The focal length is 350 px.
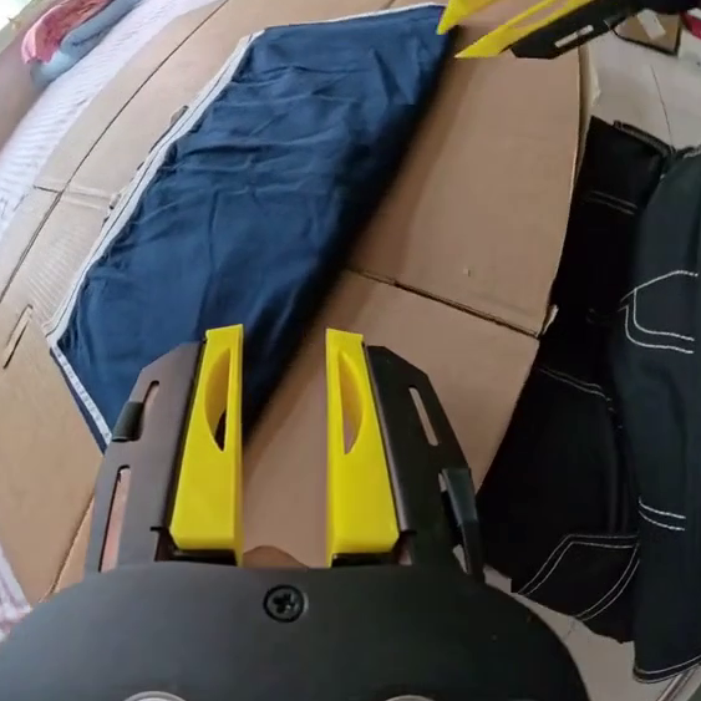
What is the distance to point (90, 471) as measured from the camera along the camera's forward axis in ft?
1.083

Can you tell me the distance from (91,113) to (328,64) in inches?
34.05

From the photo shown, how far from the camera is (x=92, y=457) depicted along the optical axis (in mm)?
335

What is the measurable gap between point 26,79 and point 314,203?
312.8 cm

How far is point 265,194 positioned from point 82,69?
6.739 ft

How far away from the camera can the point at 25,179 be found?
0.833 metres

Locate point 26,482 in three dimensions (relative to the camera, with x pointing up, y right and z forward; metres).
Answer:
(-0.215, -0.477, 0.357)

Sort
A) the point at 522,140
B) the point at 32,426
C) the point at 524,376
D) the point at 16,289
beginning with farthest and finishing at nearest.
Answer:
the point at 16,289, the point at 32,426, the point at 522,140, the point at 524,376

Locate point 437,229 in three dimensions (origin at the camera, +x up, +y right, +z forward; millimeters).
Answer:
(111, 84, 315)

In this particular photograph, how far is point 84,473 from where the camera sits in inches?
13.05

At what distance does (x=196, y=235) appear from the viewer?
35.7 centimetres

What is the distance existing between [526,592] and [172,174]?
2.123 ft

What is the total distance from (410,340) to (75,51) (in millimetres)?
2664

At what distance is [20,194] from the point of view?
797mm

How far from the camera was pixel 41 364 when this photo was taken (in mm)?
416

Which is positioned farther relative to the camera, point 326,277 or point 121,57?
point 121,57

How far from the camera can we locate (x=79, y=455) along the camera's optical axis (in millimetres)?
343

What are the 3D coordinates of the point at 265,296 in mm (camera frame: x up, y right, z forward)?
(47, -74, 298)

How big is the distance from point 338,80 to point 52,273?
0.591 meters

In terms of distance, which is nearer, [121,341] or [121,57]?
[121,341]

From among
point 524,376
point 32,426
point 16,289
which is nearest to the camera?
point 524,376

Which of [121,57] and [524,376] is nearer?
[524,376]

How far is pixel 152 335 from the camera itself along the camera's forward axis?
0.317 meters
